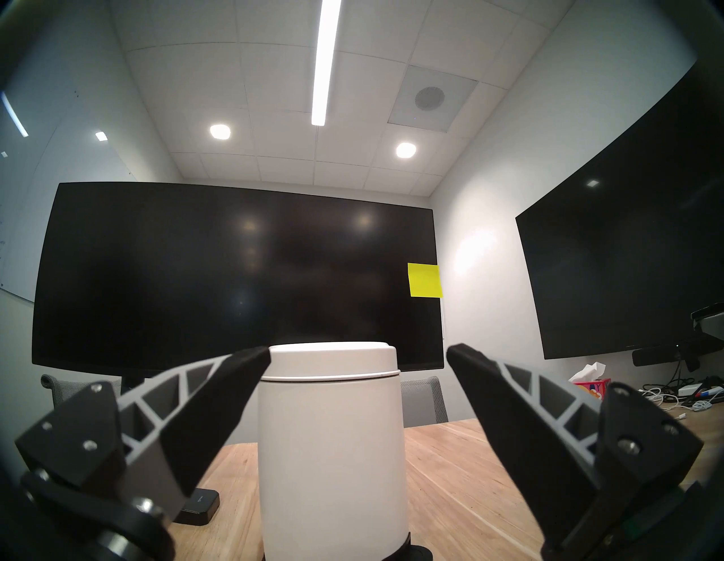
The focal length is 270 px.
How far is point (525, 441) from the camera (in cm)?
6.7
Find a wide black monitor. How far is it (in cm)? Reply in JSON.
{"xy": [235, 281], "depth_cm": 48.4}
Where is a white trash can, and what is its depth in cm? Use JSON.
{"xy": [330, 450], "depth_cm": 24.0}
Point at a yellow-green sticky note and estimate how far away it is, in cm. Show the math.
Pixel: (425, 281)
Edges: (424, 264), (425, 297)
Apparent span = sqrt((425 - 424)^2 + (297 - 264)^2) = 33 px
Real span ≈ 7.2 cm
Depth = focal length * real span / apparent span = 270 * 7.2 / 33 = 58.9 cm
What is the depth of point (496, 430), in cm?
7.9
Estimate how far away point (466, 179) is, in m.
2.67
